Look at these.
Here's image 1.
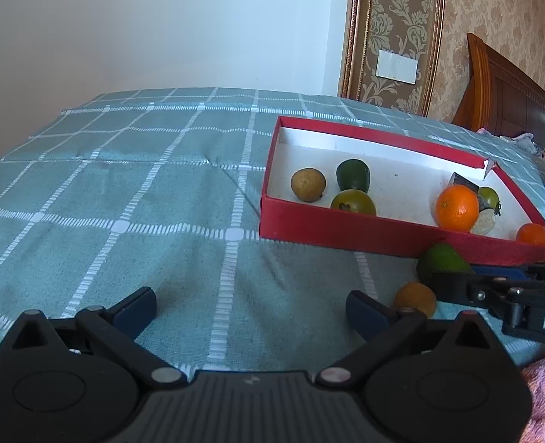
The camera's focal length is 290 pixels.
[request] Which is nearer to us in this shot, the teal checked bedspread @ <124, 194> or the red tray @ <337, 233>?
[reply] The red tray.
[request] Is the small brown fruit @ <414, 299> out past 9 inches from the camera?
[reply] No.
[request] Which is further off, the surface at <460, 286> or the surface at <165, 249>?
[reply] The surface at <165, 249>.
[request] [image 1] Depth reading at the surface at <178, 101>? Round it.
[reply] About 19 inches.
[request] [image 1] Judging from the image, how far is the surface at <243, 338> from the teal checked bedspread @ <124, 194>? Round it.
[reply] About 7 inches.
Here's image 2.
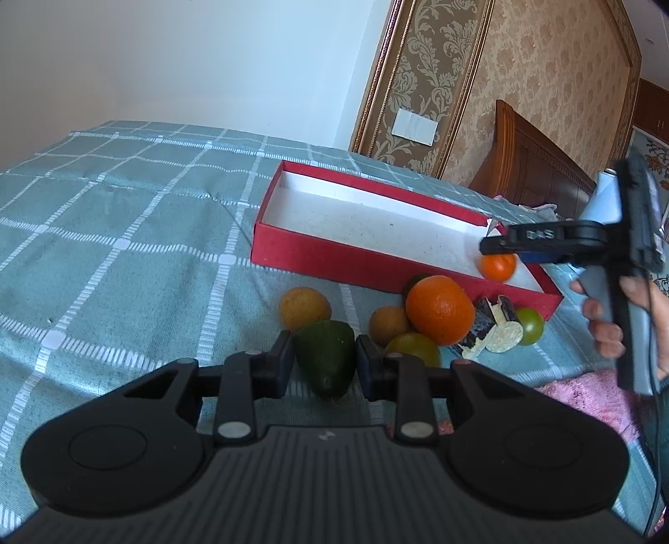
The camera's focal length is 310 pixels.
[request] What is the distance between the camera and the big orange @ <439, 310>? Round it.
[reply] About 6 inches.
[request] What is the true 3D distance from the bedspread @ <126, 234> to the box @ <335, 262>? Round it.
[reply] About 7 inches.
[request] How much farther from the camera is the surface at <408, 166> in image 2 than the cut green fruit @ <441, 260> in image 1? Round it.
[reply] 33 inches.
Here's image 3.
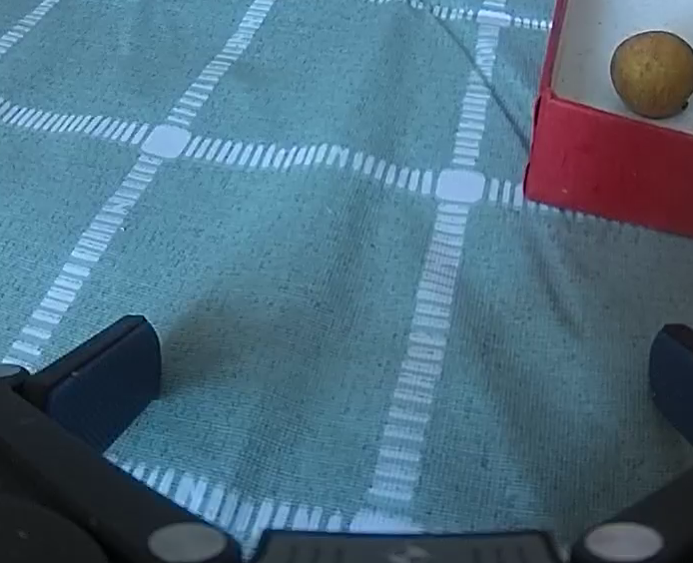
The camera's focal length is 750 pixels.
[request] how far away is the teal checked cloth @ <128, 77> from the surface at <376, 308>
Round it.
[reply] About 5 inches.
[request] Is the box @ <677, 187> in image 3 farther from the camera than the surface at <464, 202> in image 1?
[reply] No.
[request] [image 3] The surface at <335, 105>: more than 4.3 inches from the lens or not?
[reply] Yes.
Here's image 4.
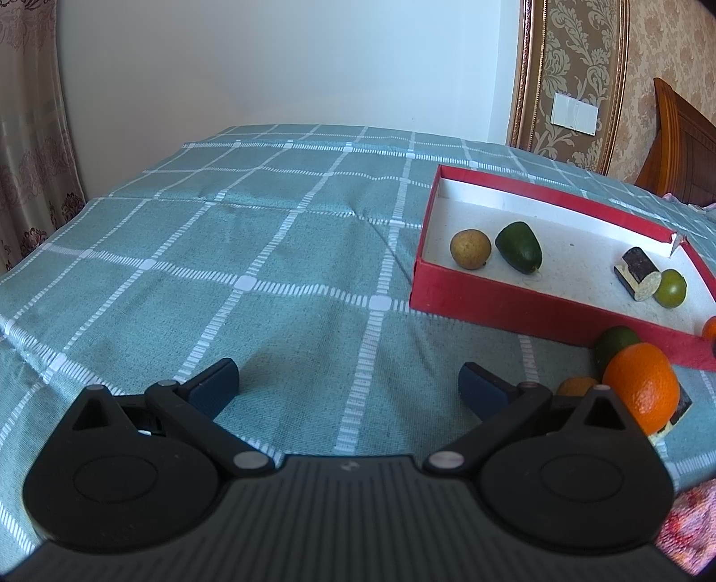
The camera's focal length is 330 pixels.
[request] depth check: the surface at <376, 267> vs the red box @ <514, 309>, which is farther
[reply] The surface at <376, 267>.
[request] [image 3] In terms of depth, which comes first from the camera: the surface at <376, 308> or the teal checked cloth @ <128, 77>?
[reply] The surface at <376, 308>.
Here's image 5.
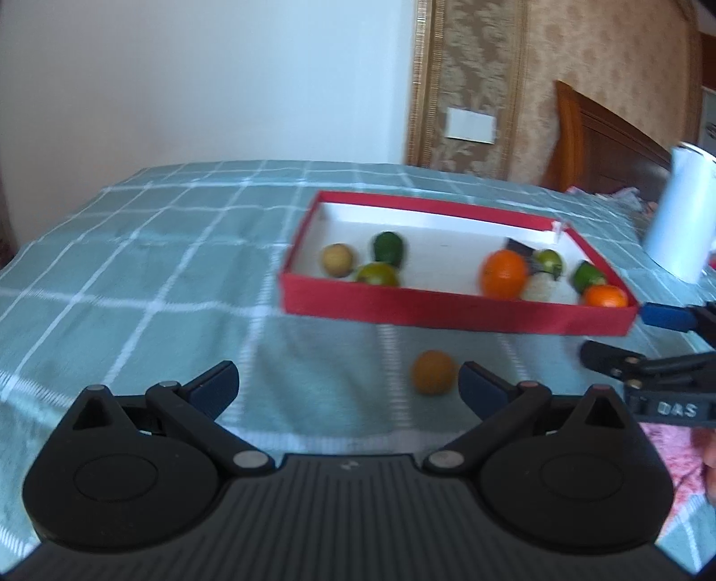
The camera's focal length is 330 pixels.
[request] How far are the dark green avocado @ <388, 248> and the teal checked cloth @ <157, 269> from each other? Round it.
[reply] About 8 inches.
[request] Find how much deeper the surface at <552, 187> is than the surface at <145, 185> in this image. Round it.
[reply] About 22 inches.
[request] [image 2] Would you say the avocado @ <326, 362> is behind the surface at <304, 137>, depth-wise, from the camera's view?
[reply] No.
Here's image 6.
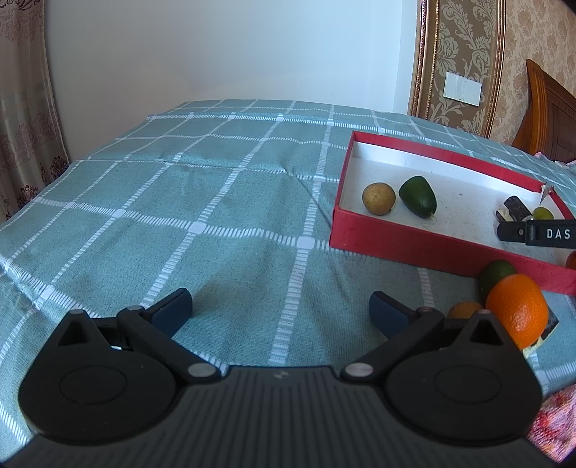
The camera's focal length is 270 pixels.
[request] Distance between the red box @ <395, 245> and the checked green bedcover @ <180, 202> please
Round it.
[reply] About 7 inches.
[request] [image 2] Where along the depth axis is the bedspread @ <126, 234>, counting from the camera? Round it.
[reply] About 8 inches.
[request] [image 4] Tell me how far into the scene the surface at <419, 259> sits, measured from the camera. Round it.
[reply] About 7 inches.
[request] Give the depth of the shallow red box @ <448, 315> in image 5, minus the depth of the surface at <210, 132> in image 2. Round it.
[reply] -13 inches.
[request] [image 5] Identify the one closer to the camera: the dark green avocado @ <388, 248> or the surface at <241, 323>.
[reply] The surface at <241, 323>.
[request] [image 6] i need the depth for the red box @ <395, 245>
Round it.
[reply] About 7 inches.
